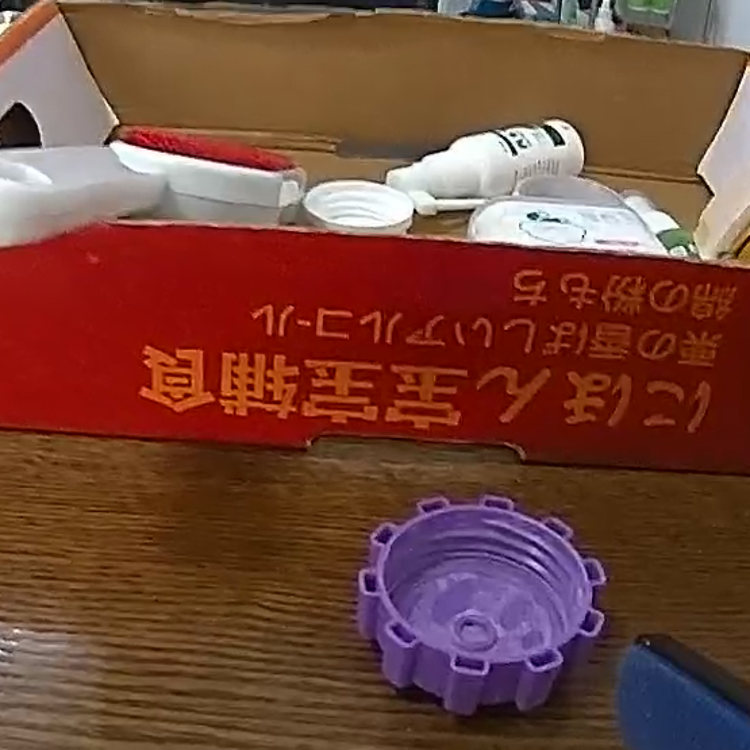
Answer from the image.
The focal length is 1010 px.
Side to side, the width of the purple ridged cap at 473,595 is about 0.05m.
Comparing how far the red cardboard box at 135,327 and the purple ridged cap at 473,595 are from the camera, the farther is the red cardboard box.
